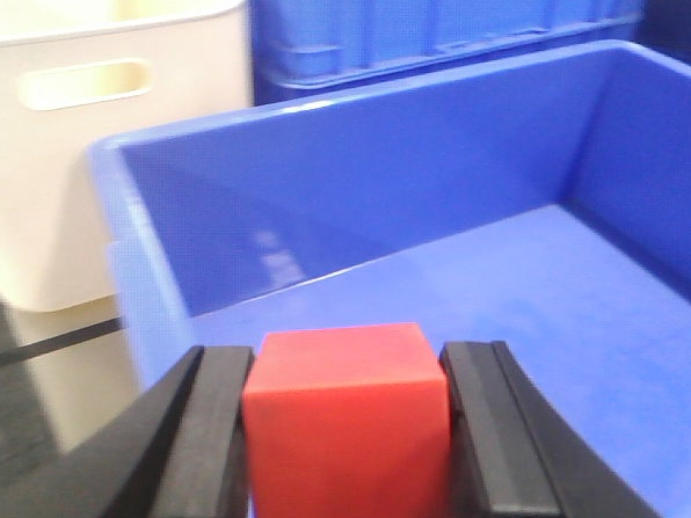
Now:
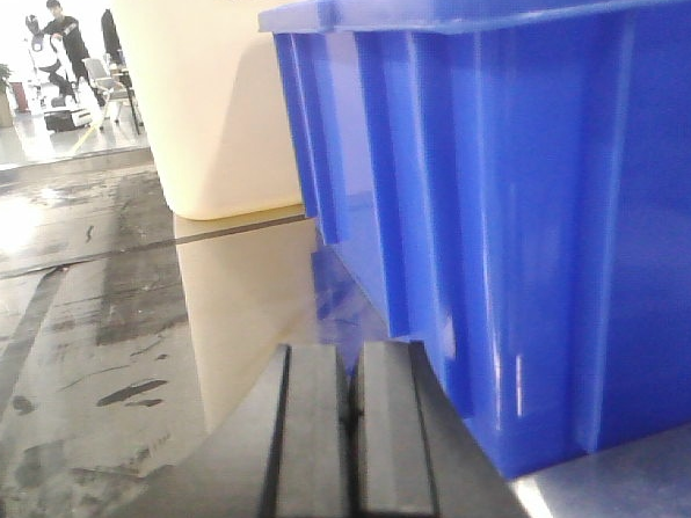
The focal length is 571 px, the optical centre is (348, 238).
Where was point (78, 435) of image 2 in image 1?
out of view
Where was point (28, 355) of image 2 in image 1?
out of view
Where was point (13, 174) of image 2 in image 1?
out of view
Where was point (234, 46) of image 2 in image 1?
[56, 158]
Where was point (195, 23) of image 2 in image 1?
[1, 139]
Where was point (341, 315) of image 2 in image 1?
hidden
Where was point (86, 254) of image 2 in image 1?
out of view
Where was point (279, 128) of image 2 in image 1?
hidden
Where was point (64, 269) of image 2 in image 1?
out of view
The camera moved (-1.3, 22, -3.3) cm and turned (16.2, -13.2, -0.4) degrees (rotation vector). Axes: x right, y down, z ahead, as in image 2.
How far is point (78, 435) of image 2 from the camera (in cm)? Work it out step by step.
Match in image 1: out of view, so can't triangulate
Depth ≈ 26.4 cm
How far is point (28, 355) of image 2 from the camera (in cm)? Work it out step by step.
Match in image 1: out of view, so can't triangulate
Depth ≈ 33.8 cm
